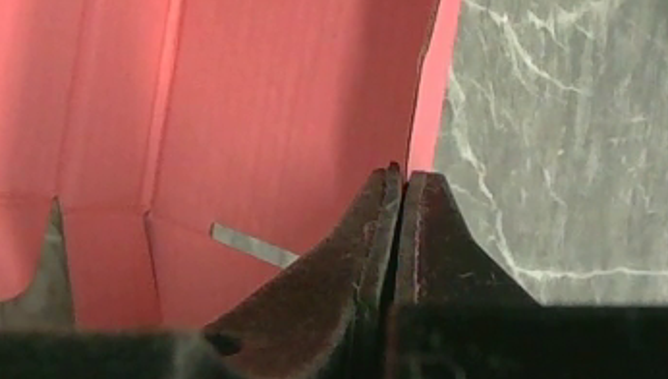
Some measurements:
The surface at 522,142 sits 318 mm from the camera.
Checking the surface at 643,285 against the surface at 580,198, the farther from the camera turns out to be the surface at 643,285.
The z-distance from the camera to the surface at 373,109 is 155 mm.
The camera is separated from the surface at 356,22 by 158 mm.
